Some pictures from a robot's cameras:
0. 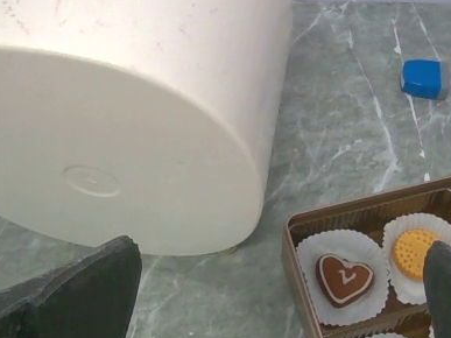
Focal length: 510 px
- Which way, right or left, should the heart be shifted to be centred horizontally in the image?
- left
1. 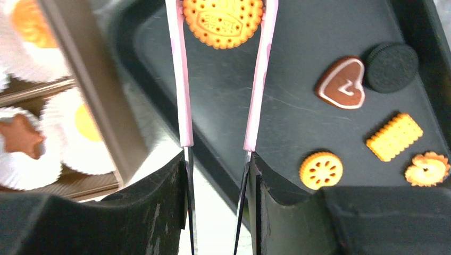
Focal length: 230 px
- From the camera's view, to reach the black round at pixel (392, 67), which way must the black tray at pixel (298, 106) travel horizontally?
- right
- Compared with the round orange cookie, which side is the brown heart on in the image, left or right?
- right
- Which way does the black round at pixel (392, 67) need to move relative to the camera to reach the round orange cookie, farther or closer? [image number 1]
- closer
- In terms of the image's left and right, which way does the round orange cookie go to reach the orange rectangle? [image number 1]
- right
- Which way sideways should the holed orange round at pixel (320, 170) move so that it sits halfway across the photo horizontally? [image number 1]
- left
